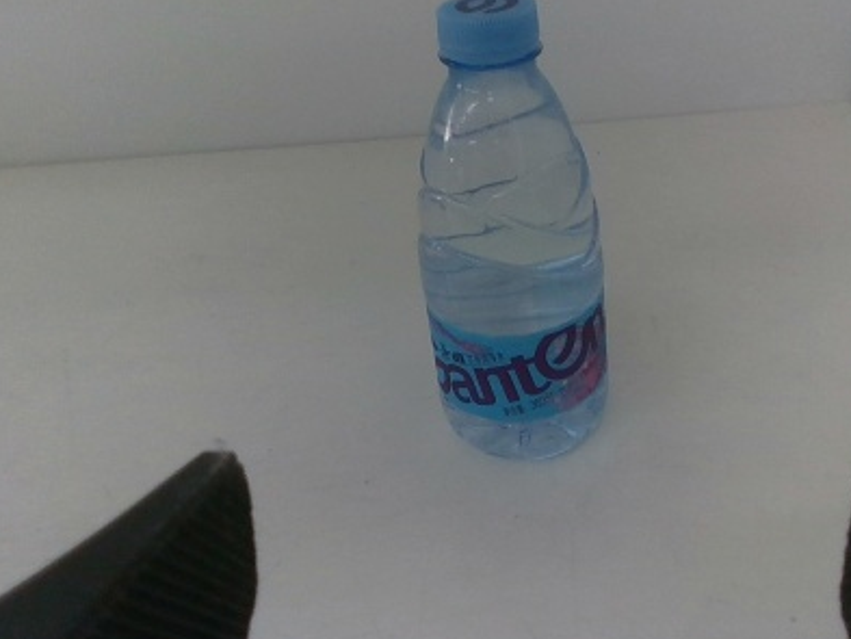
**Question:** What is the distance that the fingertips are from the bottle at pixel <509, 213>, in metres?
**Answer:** Something like 0.204 m.

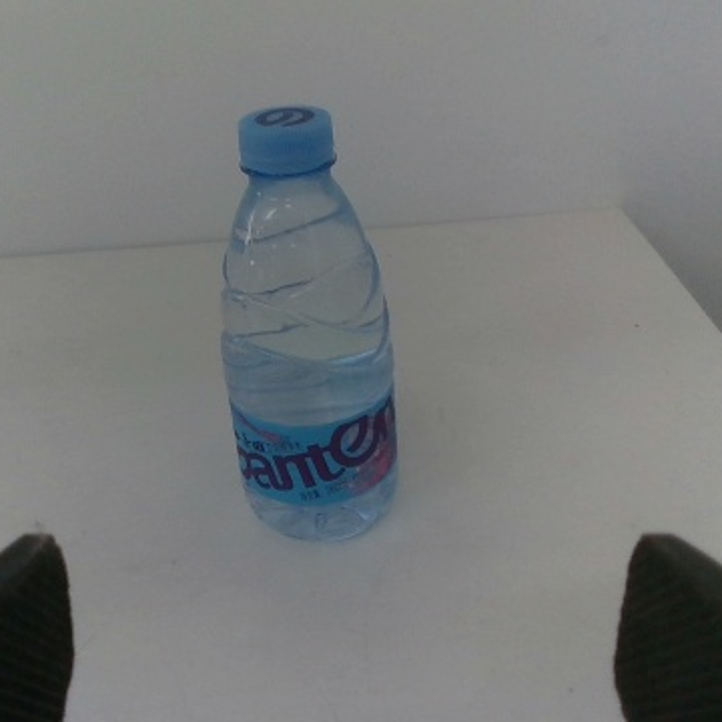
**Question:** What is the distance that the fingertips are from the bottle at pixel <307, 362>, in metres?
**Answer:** Something like 0.205 m.

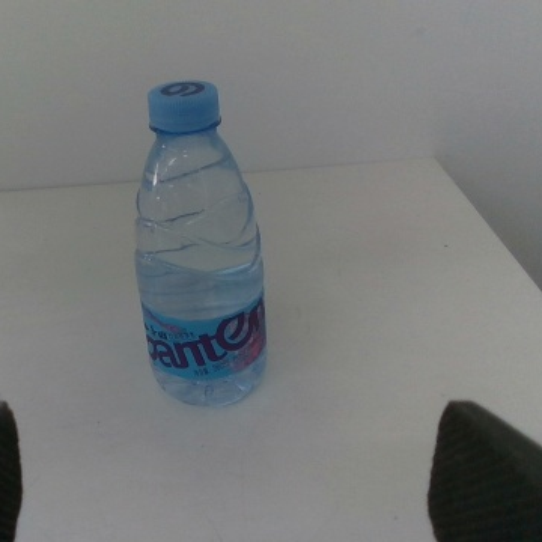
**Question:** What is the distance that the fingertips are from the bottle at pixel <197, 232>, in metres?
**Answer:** Something like 0.204 m.

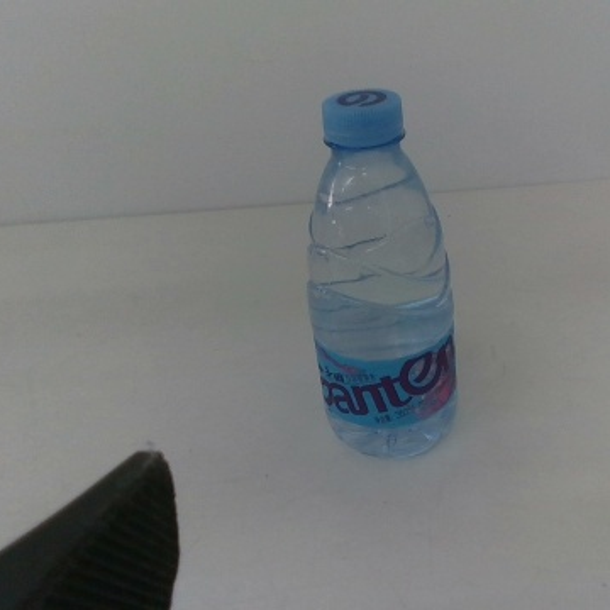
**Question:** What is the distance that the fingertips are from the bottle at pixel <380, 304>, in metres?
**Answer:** Something like 0.204 m.

